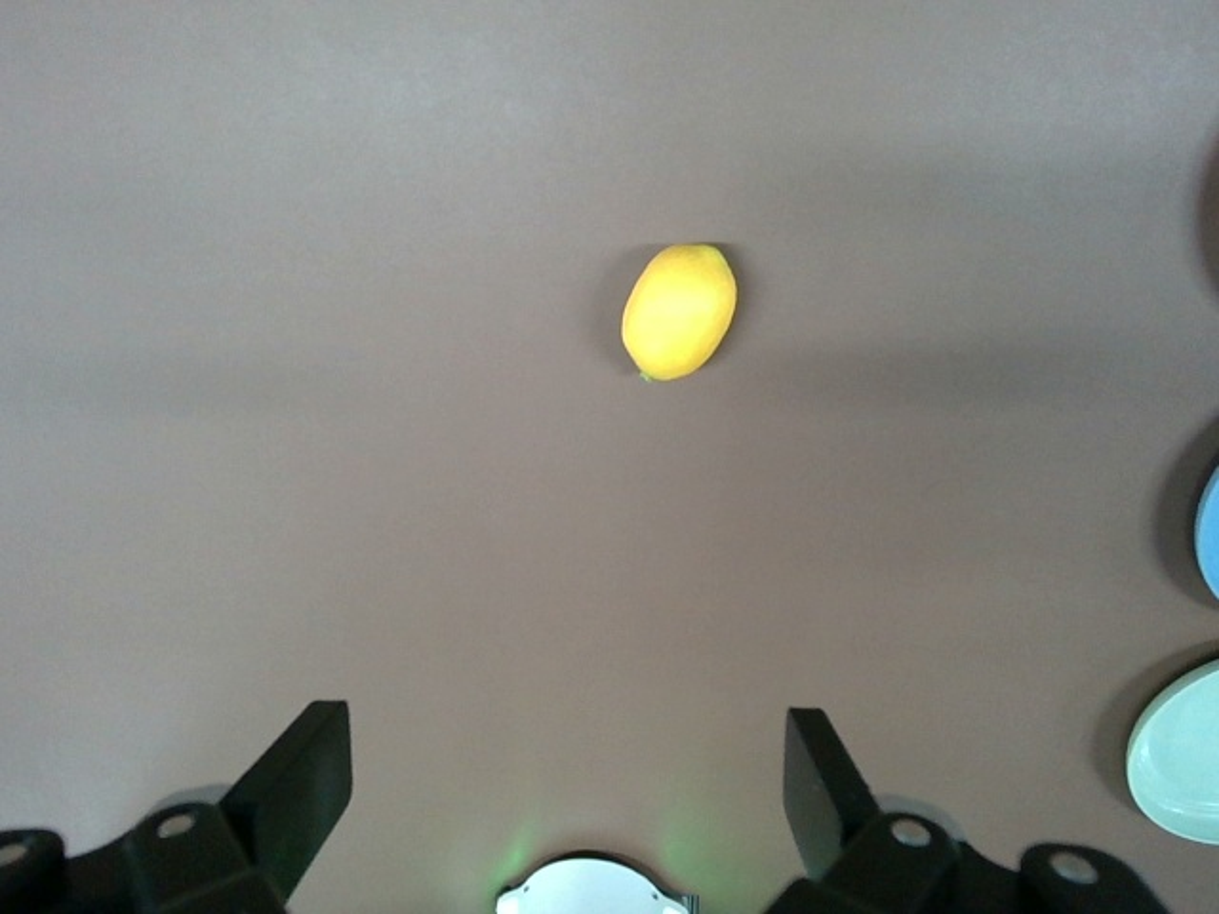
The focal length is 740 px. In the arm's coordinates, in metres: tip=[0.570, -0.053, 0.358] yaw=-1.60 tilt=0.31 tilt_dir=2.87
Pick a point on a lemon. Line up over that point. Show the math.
Lemon: pixel (679, 313)
Spot straight below the gripper: (636, 369)
Gap right in the image: about 0.026 m
Gap up in the image: about 0.039 m
Image right, in the arm's axes = (cos(yaw), sin(yaw)) = (cos(-1.60), sin(-1.60)) = (-0.029, -1.000)
Image up, in the arm's axes = (-sin(yaw), cos(yaw)) = (1.000, -0.029)
Move = gap right * image right + gap up * image up = 0.026 * (-0.029, -1.000) + 0.039 * (1.000, -0.029) = (0.038, -0.027) m
New position = tip + move = (0.570, -0.053) + (0.038, -0.027) = (0.608, -0.080) m
Distance to move = sqrt(0.038^2 + (-0.027)^2) = 0.047 m
Lined up before the move (within 0.02 m)? 0.047 >= 0.02, so no
